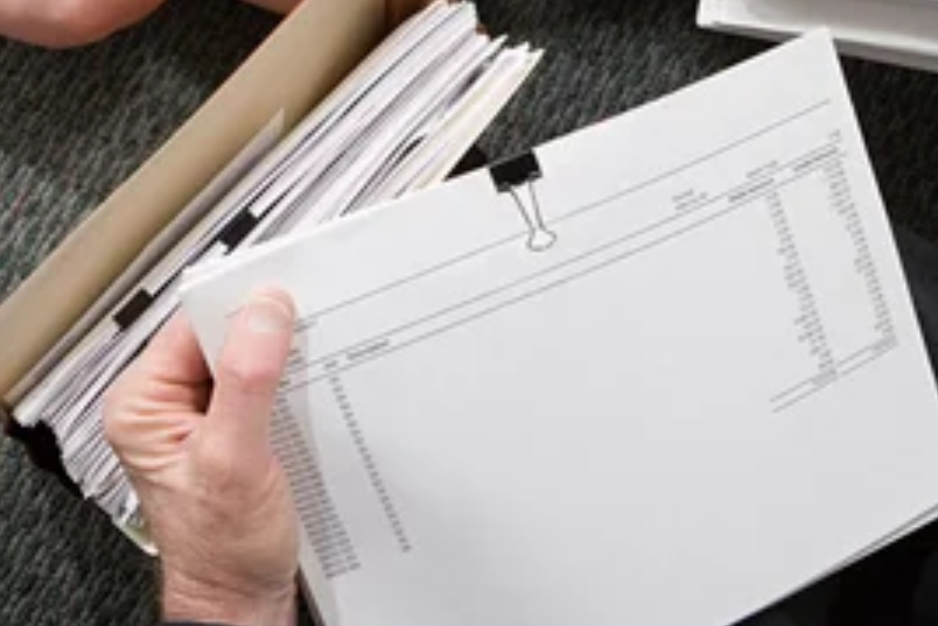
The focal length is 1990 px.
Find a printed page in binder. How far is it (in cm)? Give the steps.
Location: (600, 400)
Edge pixels: (313, 582), (887, 218)
Span in pixels = √((887 - 313)² + (582 - 218)²) = 680 px
Physical span ≈ 28.1 cm
Depth = focal length × physical span / span in pixels = 1990 × 28.1 / 680 = 82.2 cm
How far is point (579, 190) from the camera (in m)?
0.80
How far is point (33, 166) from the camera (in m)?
1.10
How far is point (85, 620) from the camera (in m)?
1.06
